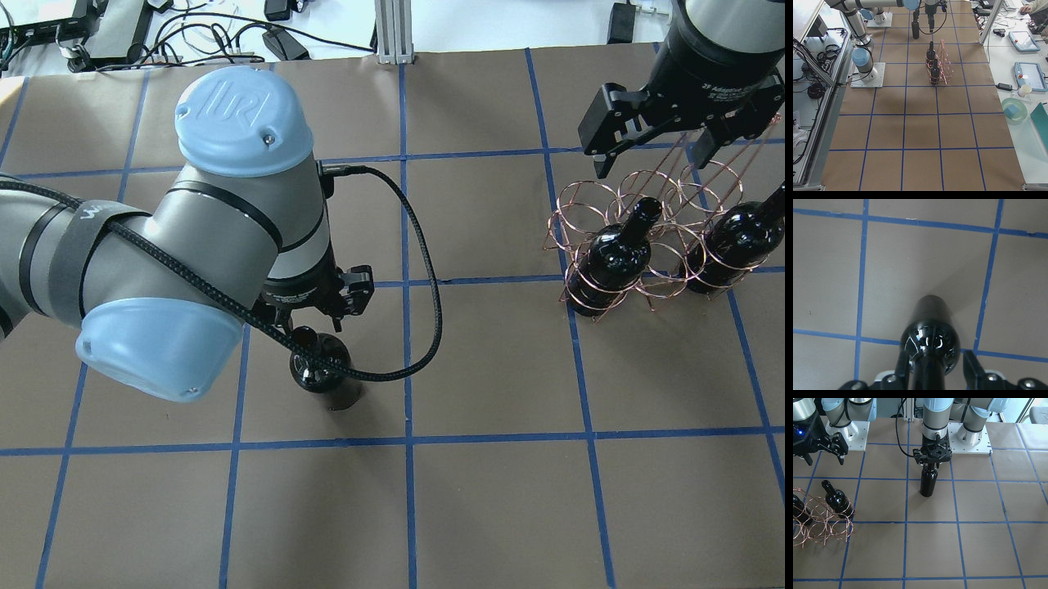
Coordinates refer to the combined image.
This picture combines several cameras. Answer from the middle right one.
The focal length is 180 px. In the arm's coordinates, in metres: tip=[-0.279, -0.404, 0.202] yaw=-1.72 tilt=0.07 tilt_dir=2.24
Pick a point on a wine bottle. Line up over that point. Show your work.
Wine bottle: at (930, 338)
Where the gripper would land: (935, 361)
Offset right in the picture ~ -0.005 m
Offset up in the picture ~ 0.005 m
Picture right, in the arm's axes = (cos(yaw), sin(yaw)) = (cos(-1.72), sin(-1.72)) = (-0.149, -0.989)
Picture up, in the arm's axes = (-sin(yaw), cos(yaw)) = (0.989, -0.149)
Move = offset right * picture right + offset up * picture up = -0.005 * (-0.149, -0.989) + 0.005 * (0.989, -0.149) = (0.006, 0.004) m
Target = tip + move = (-0.279, -0.404) + (0.006, 0.004) = (-0.273, -0.400) m
Length of the move = sqrt(0.006**2 + 0.004**2) = 0.007 m
Already lined up (within 0.02 m)? 0.007 < 0.02, so yes
